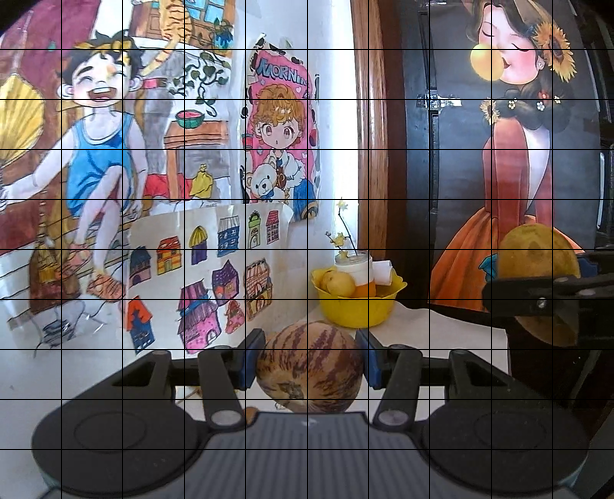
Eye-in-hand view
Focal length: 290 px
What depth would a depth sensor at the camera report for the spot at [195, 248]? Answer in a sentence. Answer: In camera coordinates, the spot at [195, 248] has a depth of 0.389 m.
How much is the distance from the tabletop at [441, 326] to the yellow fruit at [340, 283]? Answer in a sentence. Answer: Between the tabletop at [441, 326] and the yellow fruit at [340, 283], the distance is 0.277 m.
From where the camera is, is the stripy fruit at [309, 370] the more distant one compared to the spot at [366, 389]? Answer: no
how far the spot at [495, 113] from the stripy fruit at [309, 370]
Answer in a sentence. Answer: The stripy fruit at [309, 370] lies at a distance from the spot at [495, 113] of about 0.921 m.
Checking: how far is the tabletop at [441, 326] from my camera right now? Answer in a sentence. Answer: The distance between the lens and the tabletop at [441, 326] is 0.611 m.
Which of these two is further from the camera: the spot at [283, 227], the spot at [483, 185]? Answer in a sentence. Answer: When the spot at [283, 227] and the spot at [483, 185] are compared by camera distance, the farther is the spot at [483, 185].
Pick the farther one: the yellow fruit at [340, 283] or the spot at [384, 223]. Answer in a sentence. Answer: Given the yellow fruit at [340, 283] and the spot at [384, 223], the farther one from the lens is the spot at [384, 223].
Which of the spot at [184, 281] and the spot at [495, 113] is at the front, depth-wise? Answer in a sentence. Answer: The nearer to the camera, of the spot at [184, 281] and the spot at [495, 113], is the spot at [184, 281].
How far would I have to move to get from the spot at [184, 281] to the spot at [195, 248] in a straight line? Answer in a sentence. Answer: The spot at [184, 281] and the spot at [195, 248] sit about 0.051 m from each other.
